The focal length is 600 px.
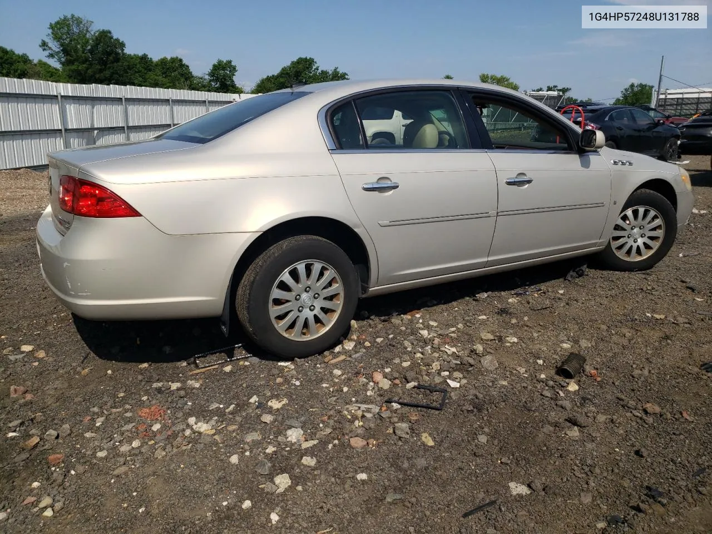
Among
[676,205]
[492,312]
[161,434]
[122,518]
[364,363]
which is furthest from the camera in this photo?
[676,205]

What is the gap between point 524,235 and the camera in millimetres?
4422

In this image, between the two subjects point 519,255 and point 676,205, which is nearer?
point 519,255

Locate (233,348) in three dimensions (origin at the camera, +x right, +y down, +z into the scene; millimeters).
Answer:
(-776, 515, 3787)

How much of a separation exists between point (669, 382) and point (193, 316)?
107 inches

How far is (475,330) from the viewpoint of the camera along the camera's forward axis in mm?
4156

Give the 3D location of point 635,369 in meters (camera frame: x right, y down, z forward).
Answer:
(1.67, 0.61, 3.57)

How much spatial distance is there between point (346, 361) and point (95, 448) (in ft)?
4.89

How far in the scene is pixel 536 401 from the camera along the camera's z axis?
3.22 metres

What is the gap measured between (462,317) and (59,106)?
15.4 meters

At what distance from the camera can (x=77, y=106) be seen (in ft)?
55.6

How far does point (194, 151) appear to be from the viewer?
330 centimetres

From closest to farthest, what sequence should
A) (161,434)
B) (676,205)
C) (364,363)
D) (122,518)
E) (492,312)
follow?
(122,518)
(161,434)
(364,363)
(492,312)
(676,205)

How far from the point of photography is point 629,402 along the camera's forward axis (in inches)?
126

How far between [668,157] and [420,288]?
13.2 meters

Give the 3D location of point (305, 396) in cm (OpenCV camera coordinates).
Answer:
(-27, 71, 327)

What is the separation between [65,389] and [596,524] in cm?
276

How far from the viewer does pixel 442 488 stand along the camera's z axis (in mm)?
2516

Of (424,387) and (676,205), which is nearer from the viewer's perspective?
(424,387)

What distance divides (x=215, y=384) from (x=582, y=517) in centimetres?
202

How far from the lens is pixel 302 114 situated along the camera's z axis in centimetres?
360

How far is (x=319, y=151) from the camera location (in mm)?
3564

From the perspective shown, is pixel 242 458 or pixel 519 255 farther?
pixel 519 255
